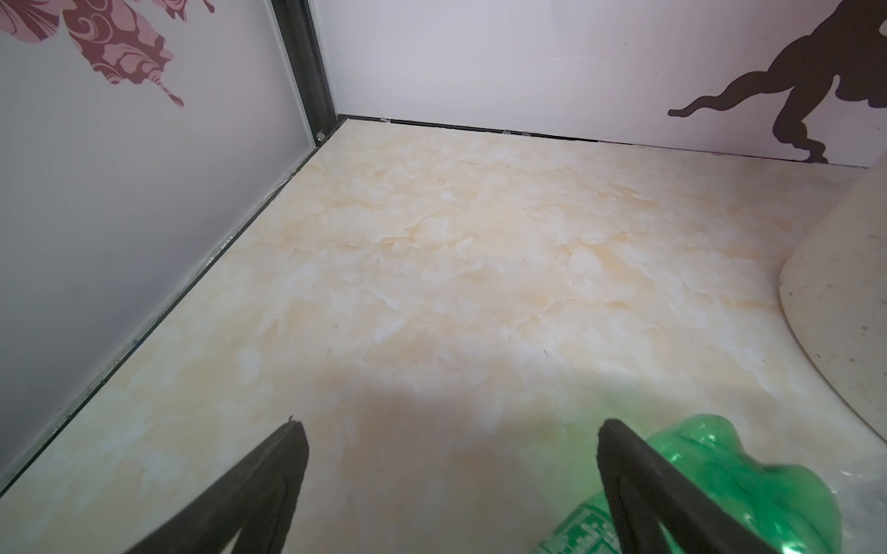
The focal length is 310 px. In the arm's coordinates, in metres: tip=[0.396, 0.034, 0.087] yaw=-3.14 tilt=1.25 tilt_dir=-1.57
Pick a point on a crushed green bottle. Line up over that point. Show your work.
Crushed green bottle: pixel (719, 460)
Where the gripper would land: (446, 499)
Gap right in the image: about 0.105 m
Gap up in the image: about 0.002 m
Image right, in the arm's axes = (cos(yaw), sin(yaw)) = (cos(-3.14), sin(-3.14)) = (-1.000, -0.002)
Image up, in the arm's axes = (-sin(yaw), cos(yaw)) = (0.002, -1.000)
Move = gap right * image right + gap up * image up = 0.105 * (-1.000, -0.002) + 0.002 * (0.002, -1.000) = (-0.105, -0.002) m
New position = tip + move = (0.396, 0.034) + (-0.105, -0.002) = (0.291, 0.032) m
Distance to move = sqrt((-0.105)^2 + (-0.002)^2) = 0.105 m
Lined up already (within 0.02 m)? 0.105 >= 0.02, so no
